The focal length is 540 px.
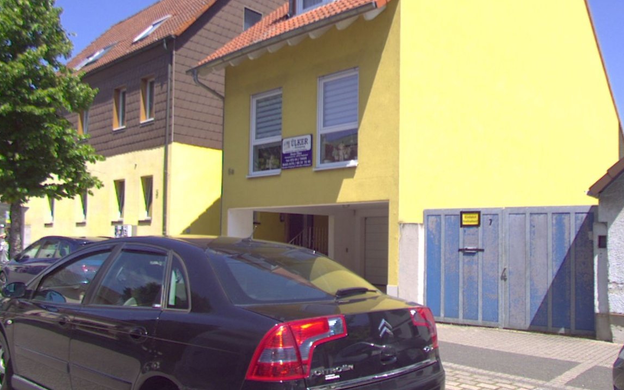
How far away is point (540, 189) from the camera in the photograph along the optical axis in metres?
14.8

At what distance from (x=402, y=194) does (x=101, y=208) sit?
40.8 ft

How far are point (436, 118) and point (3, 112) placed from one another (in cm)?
933

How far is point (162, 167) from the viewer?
1616 centimetres

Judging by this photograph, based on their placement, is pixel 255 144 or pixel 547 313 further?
pixel 255 144

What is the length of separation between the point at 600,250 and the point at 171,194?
1151cm

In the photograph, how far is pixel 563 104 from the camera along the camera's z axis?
1629 cm

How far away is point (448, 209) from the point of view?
443 inches

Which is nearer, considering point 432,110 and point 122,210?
point 432,110

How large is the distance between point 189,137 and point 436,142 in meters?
8.11

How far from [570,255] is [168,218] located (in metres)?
11.0

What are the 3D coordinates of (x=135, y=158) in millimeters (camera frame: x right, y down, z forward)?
(-5509, -1104, 17335)

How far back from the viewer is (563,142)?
1612cm

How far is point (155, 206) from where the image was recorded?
16230 mm

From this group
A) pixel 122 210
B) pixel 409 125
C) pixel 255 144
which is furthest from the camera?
pixel 122 210

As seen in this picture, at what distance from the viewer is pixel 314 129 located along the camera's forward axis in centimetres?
1175

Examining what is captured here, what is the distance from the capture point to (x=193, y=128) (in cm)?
1637

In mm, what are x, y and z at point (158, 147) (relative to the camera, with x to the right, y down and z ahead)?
(-4484, -1364, 16263)

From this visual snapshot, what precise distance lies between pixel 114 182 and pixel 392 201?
37.5 ft

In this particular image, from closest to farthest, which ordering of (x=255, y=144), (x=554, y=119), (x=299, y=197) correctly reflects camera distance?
(x=299, y=197), (x=255, y=144), (x=554, y=119)

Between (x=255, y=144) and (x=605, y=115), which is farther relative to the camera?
(x=605, y=115)

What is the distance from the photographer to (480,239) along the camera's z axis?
921 cm

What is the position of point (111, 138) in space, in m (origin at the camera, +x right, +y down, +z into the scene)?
(-6.66, -1.81, 18.54)
